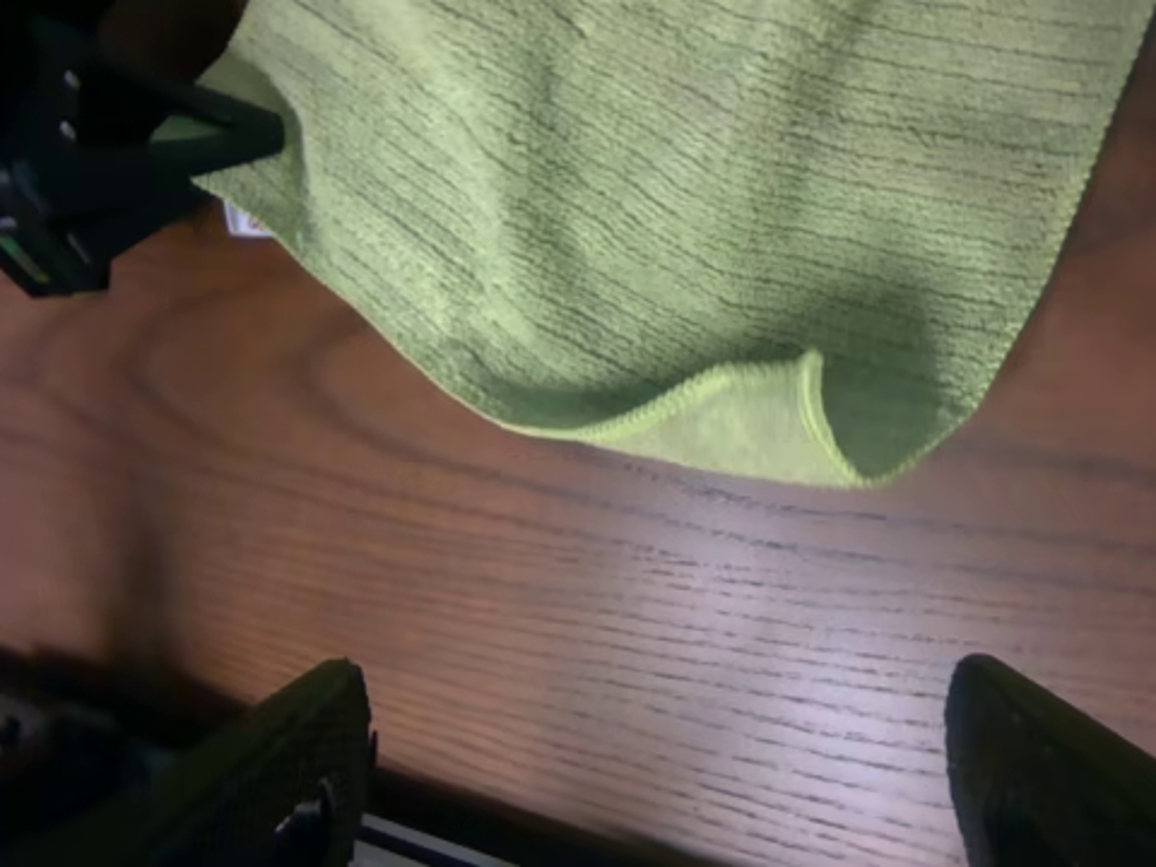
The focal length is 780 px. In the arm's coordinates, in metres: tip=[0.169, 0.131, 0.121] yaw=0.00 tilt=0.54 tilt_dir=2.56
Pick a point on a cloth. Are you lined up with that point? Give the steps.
Cloth: pixel (689, 215)
Going straight down, the gripper lands at: (870, 495)
Error right in the picture ≈ -0.054 m
Error up in the picture ≈ 0.077 m
Picture right, in the arm's axes = (cos(yaw), sin(yaw)) = (cos(0.00), sin(0.00)) = (1.000, 0.000)
Picture up, in the arm's axes = (-sin(yaw), cos(yaw)) = (0.000, 1.000)
Move = error right × picture right + error up × picture up = -0.054 × (1.000, 0.000) + 0.077 × (0.000, 1.000) = (-0.054, 0.077) m
Target = tip + move = (0.169, 0.131) + (-0.054, 0.077) = (0.115, 0.208) m
Distance to move = √((-0.054)² + 0.077²) = 0.094 m
Lined up (within 0.02 m)? 0.094 ≥ 0.02, so no
